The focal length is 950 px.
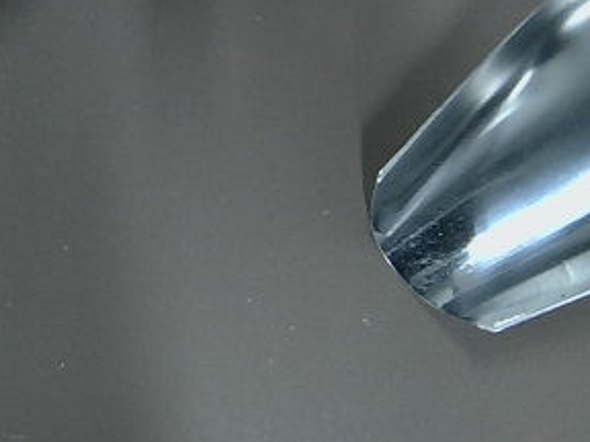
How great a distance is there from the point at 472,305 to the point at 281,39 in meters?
0.117

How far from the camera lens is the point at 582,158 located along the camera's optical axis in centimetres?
33.6

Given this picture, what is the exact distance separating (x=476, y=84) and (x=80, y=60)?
14.2 cm

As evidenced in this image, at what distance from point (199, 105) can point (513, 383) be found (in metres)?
0.154

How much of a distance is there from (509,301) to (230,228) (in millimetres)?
101

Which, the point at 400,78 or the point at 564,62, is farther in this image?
the point at 400,78

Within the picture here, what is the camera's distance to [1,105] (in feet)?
1.125

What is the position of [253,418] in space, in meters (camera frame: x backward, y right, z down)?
(-0.356, -0.016, 0.073)

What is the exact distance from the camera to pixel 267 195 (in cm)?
35.3

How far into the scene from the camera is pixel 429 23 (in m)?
0.356

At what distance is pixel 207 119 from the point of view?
0.350 meters

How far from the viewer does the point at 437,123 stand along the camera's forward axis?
33.3cm

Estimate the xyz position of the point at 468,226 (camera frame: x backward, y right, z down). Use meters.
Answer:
(-0.342, 0.060, 0.001)

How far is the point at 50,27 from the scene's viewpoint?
0.343 m

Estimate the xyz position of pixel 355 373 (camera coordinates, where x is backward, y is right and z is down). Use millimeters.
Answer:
(-359, 22, 56)

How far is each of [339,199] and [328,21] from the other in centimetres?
6.6

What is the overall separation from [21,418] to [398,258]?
15.1 cm

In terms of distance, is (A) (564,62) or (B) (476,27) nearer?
(A) (564,62)

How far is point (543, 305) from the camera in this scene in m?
0.343

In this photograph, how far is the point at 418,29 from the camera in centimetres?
35.5
